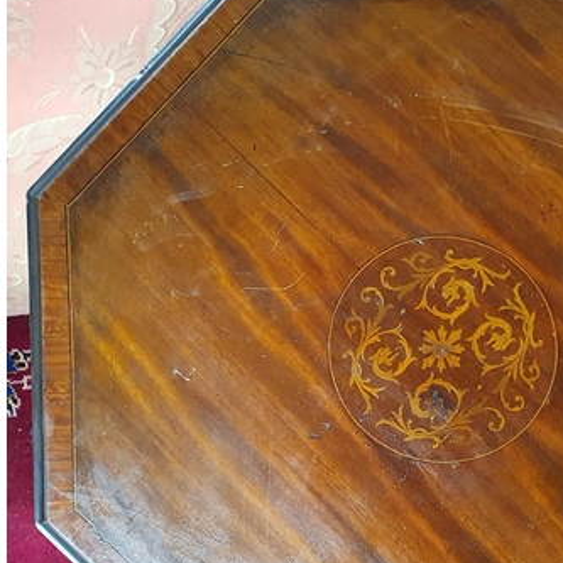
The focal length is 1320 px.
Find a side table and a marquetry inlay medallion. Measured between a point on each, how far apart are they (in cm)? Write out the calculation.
Side table: at (437, 352), depth ≈ 98.0 cm
Marquetry inlay medallion: at (443, 349), depth ≈ 97.9 cm
Gap across the image ≈ 0.6 cm
Depth gap = 98.0 − 97.9 = 0.1 cm
Distance = √(gap across the image² + depth gap²) = √(0.6² + 0.1²) = 0.6 cm
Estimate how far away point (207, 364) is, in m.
0.996
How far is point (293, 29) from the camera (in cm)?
97.1
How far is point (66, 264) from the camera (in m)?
1.002
